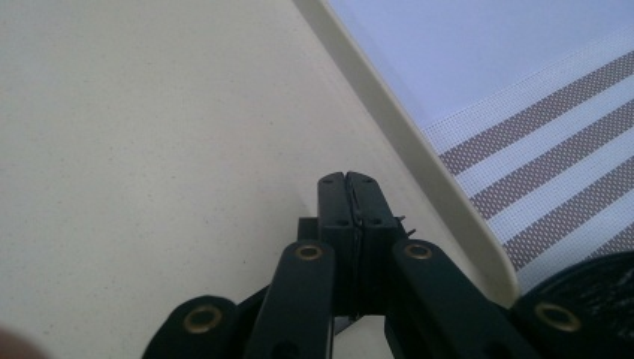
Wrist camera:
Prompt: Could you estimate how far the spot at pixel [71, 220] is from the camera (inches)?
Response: Its depth is about 4.7 in.

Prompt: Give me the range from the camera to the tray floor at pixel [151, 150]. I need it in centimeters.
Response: About 13.1 cm.

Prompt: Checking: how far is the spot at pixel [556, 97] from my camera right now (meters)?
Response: Estimated at 0.168 m.

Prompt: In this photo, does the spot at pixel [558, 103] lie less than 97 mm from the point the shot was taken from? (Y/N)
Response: N

